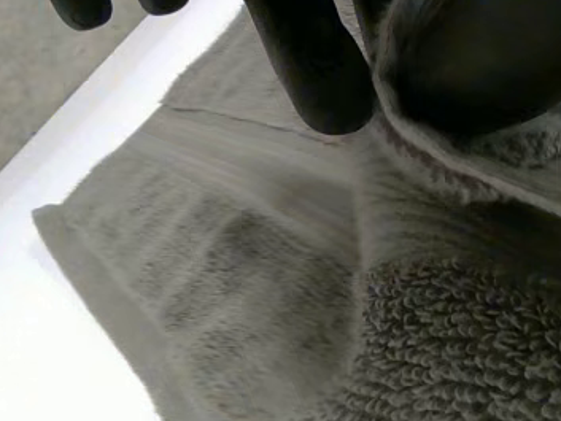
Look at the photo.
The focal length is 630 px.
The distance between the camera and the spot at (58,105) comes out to 68.0 cm.
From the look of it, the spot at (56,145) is 59.4 cm from the camera.
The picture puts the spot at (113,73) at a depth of 63.2 cm.
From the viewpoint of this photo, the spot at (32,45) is 65.7 cm away.
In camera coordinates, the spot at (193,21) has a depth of 57.6 cm.
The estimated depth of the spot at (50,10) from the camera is 65.7 cm.
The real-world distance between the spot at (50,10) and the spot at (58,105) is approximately 9.7 cm.
